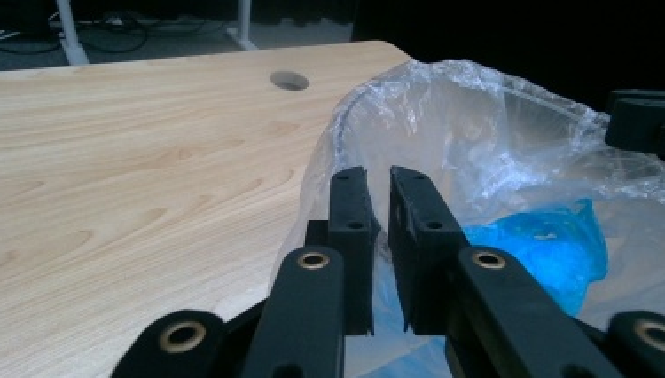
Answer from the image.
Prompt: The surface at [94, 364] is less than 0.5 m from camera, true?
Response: Yes.

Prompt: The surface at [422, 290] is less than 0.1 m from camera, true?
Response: Yes.

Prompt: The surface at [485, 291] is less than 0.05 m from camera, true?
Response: No.

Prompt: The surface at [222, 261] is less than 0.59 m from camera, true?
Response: Yes.

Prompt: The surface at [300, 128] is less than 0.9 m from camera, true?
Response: Yes.

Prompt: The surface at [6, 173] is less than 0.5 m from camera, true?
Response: Yes.

